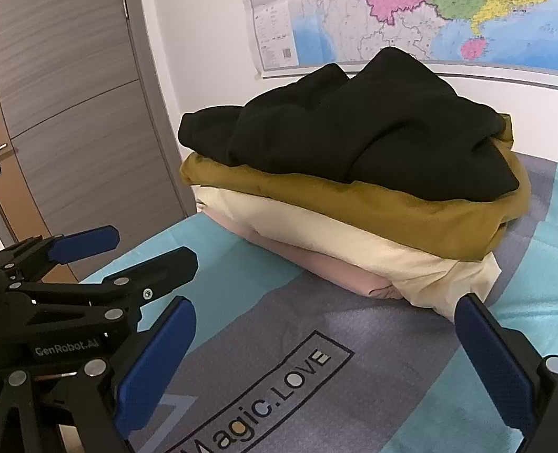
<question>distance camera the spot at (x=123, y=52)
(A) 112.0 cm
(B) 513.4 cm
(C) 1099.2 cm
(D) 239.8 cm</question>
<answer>A</answer>
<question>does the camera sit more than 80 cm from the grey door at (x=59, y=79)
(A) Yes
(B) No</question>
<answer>A</answer>
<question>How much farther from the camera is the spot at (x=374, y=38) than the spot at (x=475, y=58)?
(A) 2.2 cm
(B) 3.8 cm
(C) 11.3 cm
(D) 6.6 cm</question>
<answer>C</answer>
